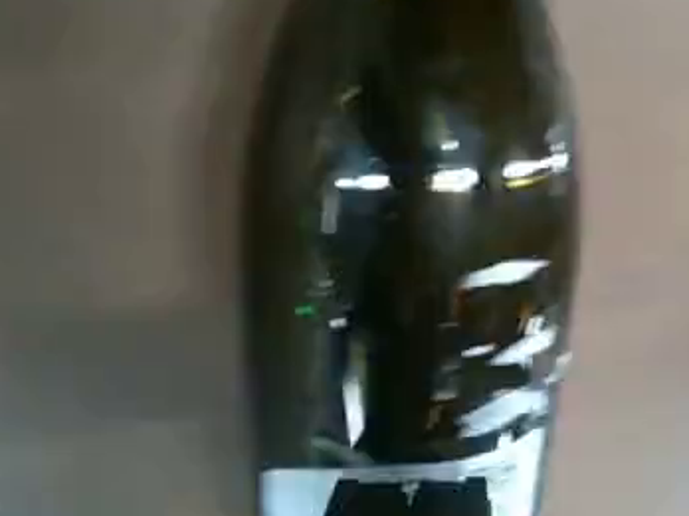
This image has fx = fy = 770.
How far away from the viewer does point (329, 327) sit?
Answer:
Close to 17.4cm.
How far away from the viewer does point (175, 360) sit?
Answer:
Close to 23.8cm.
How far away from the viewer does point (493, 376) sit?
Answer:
Close to 17.1cm.
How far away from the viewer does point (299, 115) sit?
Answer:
Close to 16.9cm.
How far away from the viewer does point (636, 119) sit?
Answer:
Close to 25.4cm.
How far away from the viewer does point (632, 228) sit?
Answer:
Close to 27.5cm.
